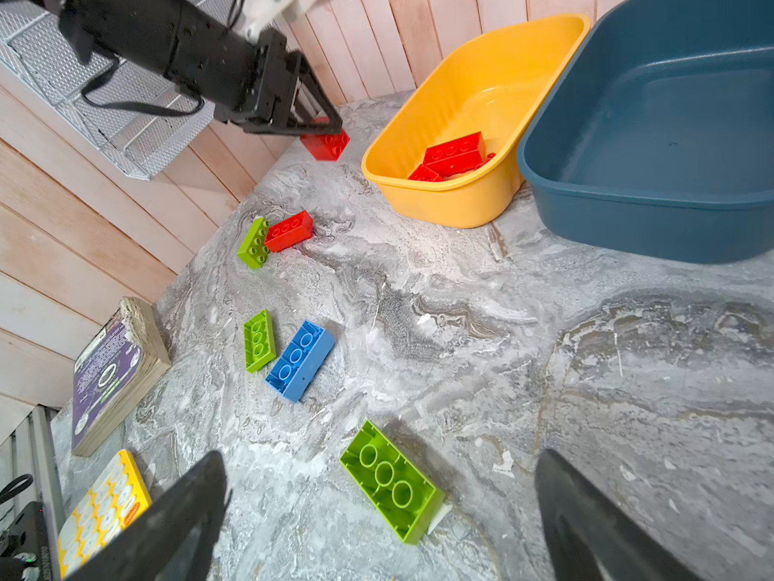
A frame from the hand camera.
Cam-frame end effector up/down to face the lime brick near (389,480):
down
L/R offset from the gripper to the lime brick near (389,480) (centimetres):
right: 0.3
